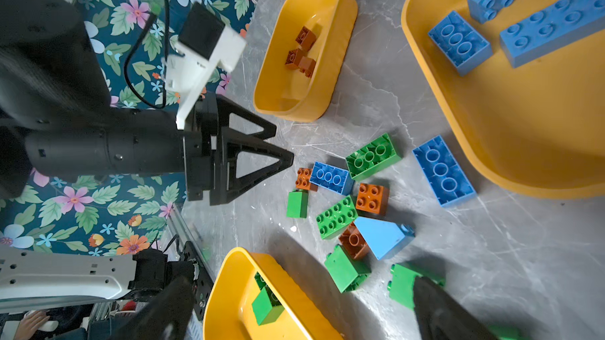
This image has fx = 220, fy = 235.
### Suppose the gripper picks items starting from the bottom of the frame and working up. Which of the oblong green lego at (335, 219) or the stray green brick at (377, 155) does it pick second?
the stray green brick

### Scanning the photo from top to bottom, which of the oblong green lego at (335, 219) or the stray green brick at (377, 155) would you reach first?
the stray green brick

